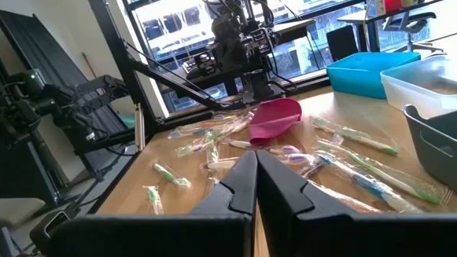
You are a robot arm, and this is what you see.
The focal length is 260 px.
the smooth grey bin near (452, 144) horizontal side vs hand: right
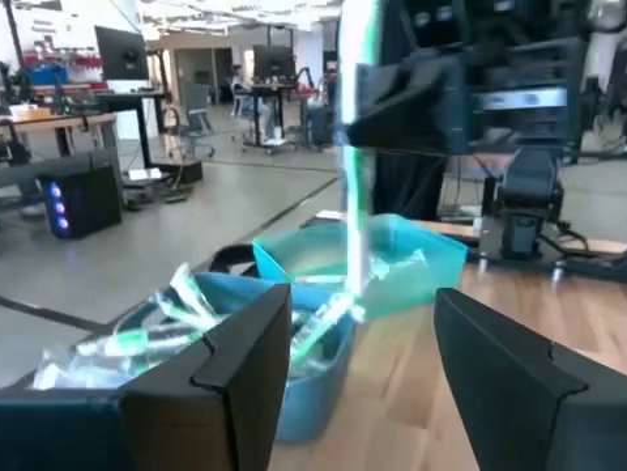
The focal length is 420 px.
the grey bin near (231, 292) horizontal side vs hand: left
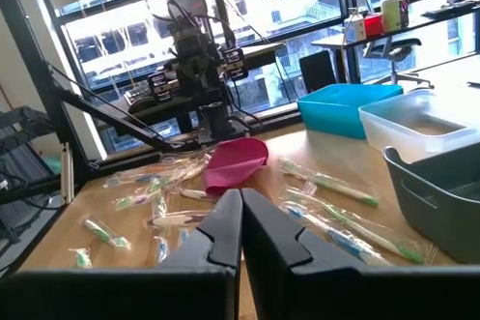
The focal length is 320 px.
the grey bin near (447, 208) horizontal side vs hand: right
